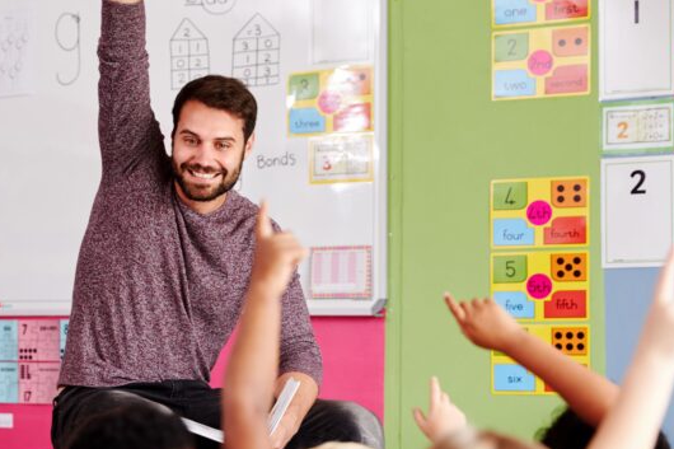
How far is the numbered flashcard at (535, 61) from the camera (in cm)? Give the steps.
Endpoints: (491, 60), (591, 60)
True size ≈ 27.2 cm
Size in pixels = 591 - 491 = 100 px
Focal length ≈ 940 px
Distance = focal length · true size / size in pixels = 940 · 27.2 / 100 = 255.7 cm
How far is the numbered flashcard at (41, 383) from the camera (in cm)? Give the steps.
Endpoints: (39, 361), (39, 404)
True size ≈ 13.9 cm
Size in pixels = 404 - 361 = 43 px
Distance = focal length · true size / size in pixels = 940 · 13.9 / 43 = 303.9 cm
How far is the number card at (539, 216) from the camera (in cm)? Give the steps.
Endpoints: (490, 210), (589, 211)
True size ≈ 26.9 cm
Size in pixels = √((589 - 490)² + (211 - 210)²) = 99 px
Distance = focal length · true size / size in pixels = 940 · 26.9 / 99 = 255.4 cm
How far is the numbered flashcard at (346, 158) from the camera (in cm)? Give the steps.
Endpoints: (309, 158), (375, 158)
True size ≈ 18.9 cm
Size in pixels = 375 - 309 = 66 px
Distance = focal length · true size / size in pixels = 940 · 18.9 / 66 = 269.2 cm
